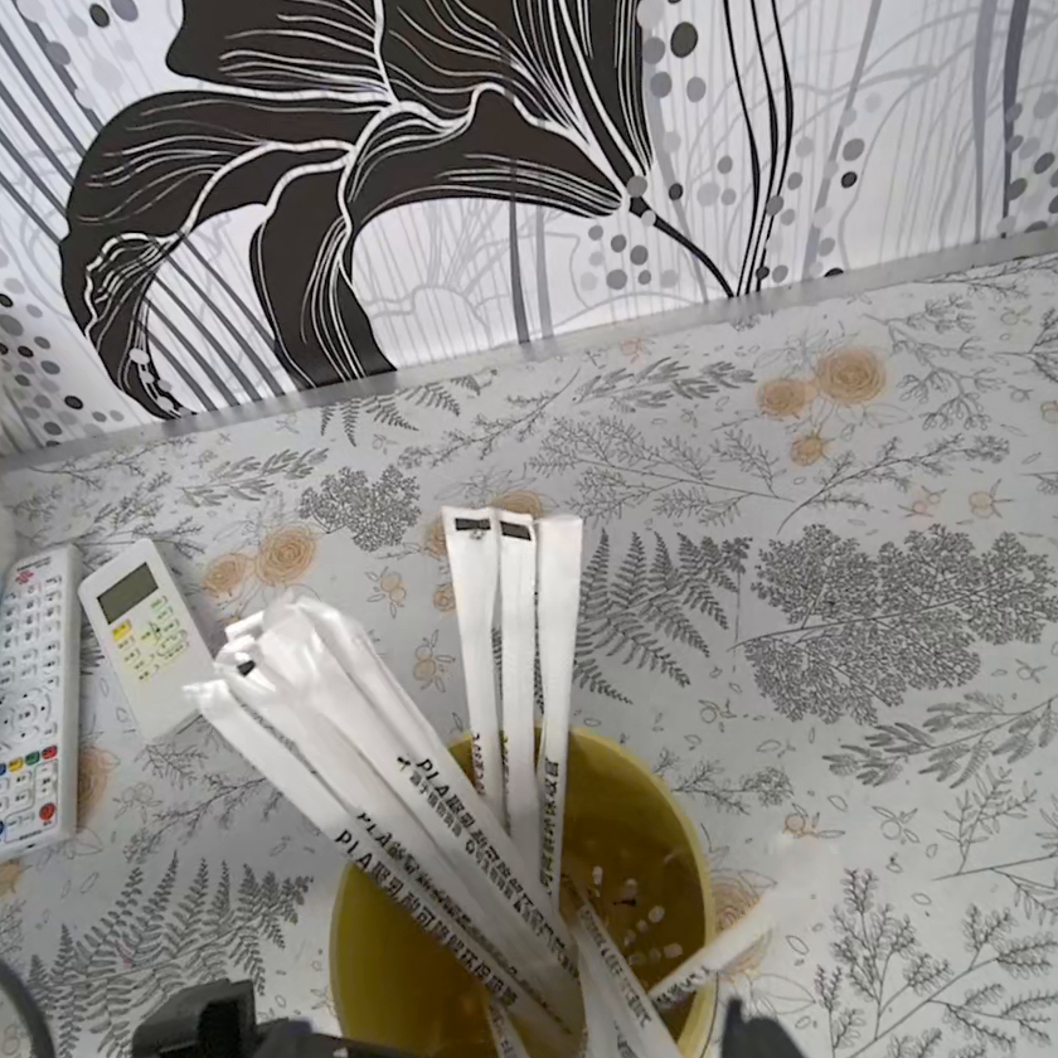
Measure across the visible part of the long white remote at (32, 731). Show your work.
True size ~ 17.5 cm
Edges: (29, 847), (39, 553)
Apparent size = sqrt((39 - 29)**2 + (847 - 553)**2) = 294 px
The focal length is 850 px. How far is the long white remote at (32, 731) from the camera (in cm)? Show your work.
Depth = focal length * true size / apparent size = 850 * 17.5 / 294 = 50.6 cm
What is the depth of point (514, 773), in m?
0.256
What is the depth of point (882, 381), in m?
0.494
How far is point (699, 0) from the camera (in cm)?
43.0
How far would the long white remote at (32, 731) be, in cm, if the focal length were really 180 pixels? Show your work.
Depth = focal length * true size / apparent size = 180 * 17.5 / 294 = 10.7 cm
